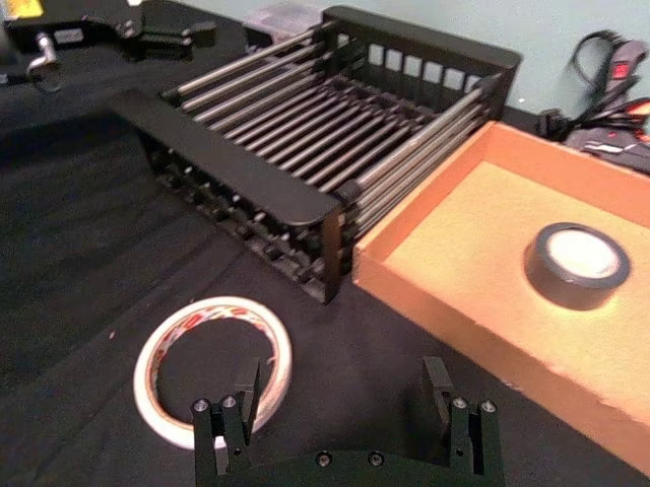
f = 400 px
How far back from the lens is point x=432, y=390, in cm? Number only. 16.5
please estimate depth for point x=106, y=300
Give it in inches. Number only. 11.1
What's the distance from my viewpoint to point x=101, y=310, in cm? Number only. 27.6
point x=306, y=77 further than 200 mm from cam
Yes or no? yes
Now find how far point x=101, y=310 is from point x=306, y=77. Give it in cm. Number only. 31.8
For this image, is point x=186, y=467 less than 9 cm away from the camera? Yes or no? no
